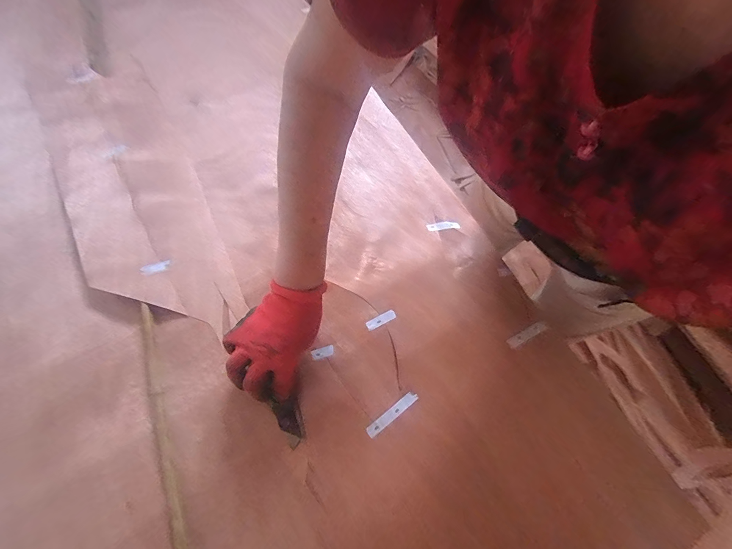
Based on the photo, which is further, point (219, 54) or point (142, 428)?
point (219, 54)

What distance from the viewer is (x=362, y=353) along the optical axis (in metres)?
0.46

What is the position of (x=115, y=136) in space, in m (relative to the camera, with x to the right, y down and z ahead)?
(-0.447, -0.247, 0.600)

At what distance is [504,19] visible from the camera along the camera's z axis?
0.22m

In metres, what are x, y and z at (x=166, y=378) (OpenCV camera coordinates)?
(-0.270, 0.142, 0.451)

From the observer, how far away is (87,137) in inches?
23.63

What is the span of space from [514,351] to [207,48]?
0.86 m

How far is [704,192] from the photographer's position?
183mm

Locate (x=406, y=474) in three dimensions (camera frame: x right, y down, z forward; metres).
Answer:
(0.049, 0.241, 0.400)

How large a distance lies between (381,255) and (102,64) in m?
0.71

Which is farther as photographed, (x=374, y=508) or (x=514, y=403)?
(x=514, y=403)

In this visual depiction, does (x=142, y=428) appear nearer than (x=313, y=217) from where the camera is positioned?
No

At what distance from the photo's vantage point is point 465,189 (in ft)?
4.80

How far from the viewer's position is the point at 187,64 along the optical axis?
2.316 feet

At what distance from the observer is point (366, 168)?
23.08 inches

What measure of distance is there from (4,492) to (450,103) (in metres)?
0.68

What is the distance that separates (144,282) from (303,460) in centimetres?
34.5

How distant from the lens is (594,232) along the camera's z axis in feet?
0.89

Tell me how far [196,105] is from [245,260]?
0.36 meters

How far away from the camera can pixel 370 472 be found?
0.40 meters

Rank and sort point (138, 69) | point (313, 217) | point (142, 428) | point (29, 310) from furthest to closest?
point (138, 69), point (29, 310), point (142, 428), point (313, 217)

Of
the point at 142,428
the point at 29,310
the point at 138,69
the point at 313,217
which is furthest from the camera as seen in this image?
the point at 138,69

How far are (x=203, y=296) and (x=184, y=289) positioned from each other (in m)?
0.03
